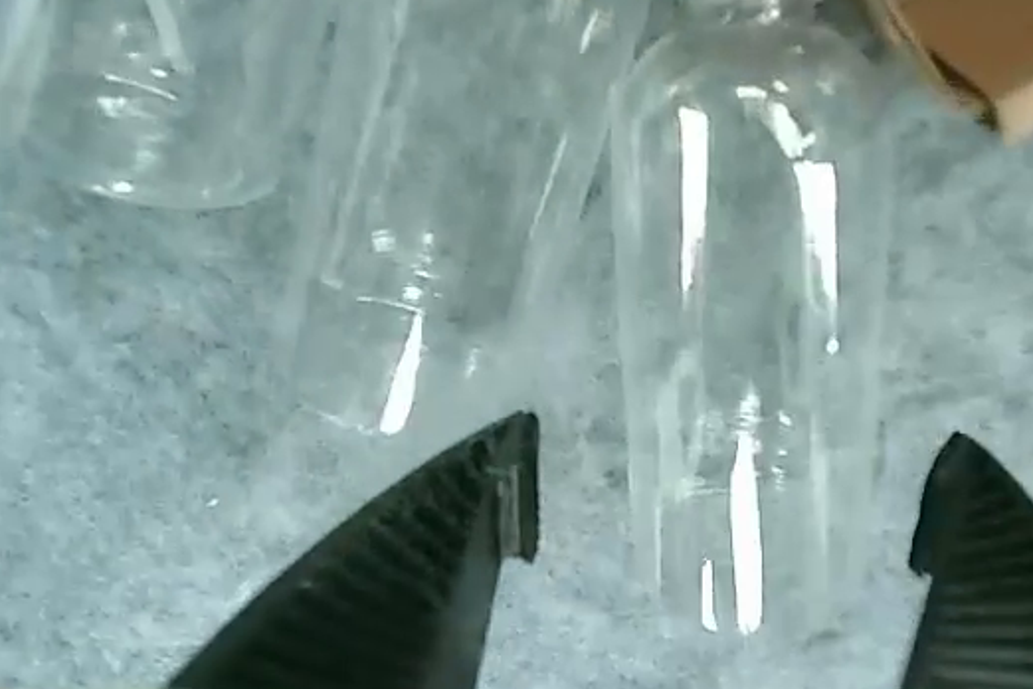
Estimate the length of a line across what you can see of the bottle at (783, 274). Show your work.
True size ≈ 4.9 cm
Endpoints: (618, 274), (885, 274)
Size in pixels = 885 − 618 = 267 px
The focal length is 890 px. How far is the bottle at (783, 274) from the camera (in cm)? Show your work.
Distance from the camera = focal length × true size / size in pixels = 890 × 4.9 / 267 = 16.3 cm
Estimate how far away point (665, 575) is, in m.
0.20
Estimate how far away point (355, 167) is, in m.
0.16
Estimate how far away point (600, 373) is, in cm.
17.6
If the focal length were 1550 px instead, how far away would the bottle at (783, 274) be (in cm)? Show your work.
Distance from the camera = focal length × true size / size in pixels = 1550 × 4.9 / 267 = 28.4 cm
